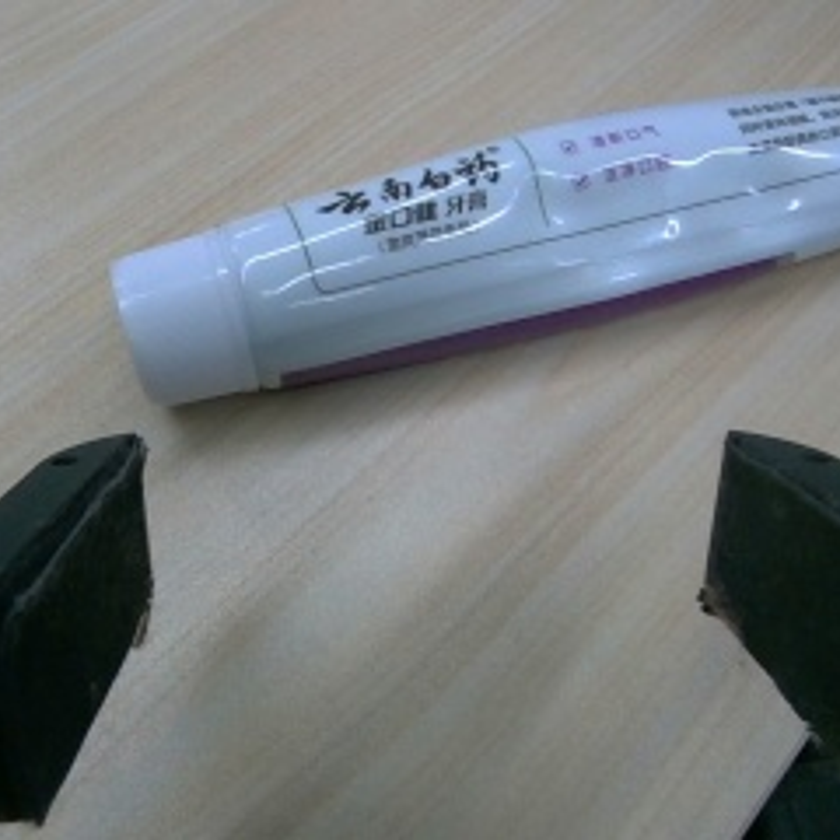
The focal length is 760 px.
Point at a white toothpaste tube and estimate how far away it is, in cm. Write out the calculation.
Pixel: (481, 250)
Endpoints: (590, 120), (636, 304)
Apparent size = sqrt((636 - 590)^2 + (304 - 120)^2) = 190 px
Real size: about 3.5 cm
Distance from the camera = focal length * real size / apparent size = 760 * 3.5 / 190 = 14.0 cm
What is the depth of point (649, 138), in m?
0.140
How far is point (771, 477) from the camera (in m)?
0.081
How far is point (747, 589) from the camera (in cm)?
8.6
